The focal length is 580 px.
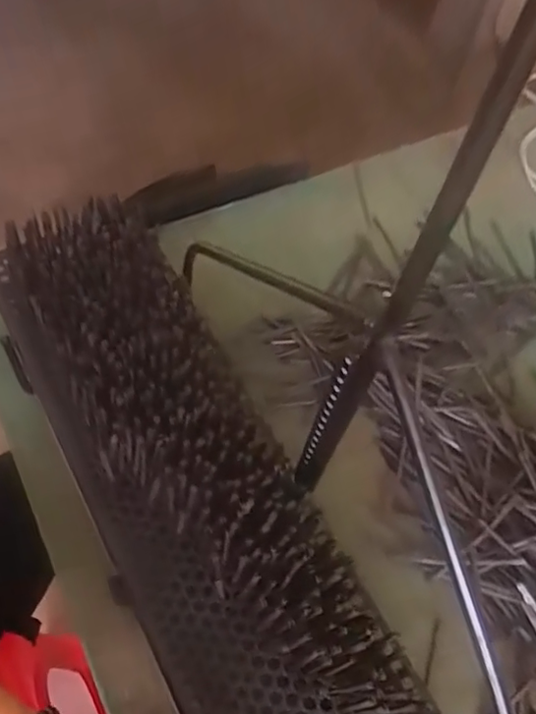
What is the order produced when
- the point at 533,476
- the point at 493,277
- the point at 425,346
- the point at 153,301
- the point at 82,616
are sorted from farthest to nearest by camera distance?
the point at 493,277
the point at 425,346
the point at 533,476
the point at 153,301
the point at 82,616

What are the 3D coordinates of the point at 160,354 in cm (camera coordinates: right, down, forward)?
(-7.8, 0.1, 41.1)

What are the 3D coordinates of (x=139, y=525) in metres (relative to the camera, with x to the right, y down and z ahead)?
(-0.088, 0.113, 0.364)

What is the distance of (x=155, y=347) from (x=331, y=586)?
0.667ft

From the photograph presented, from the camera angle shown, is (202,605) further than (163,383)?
No

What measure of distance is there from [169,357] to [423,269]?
0.666ft

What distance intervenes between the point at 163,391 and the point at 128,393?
0.93 inches

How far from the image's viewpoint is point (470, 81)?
1.540 meters

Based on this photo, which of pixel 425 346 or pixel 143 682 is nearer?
pixel 143 682

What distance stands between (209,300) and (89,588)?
284 mm

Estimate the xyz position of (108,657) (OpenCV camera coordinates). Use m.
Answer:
(-0.117, 0.217, 0.369)

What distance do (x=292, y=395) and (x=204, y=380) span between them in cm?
15.5

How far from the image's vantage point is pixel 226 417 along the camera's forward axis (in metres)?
0.387

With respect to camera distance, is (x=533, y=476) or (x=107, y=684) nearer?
(x=107, y=684)

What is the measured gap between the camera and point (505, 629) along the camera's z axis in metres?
0.422

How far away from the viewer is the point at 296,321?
58.9cm

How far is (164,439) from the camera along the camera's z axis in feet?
1.201

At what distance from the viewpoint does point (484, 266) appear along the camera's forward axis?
657 mm

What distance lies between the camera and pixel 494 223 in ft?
2.316

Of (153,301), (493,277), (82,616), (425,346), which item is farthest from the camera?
(493,277)

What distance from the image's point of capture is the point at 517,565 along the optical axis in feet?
1.477

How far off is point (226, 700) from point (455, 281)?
18.73 inches

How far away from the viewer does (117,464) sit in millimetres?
377
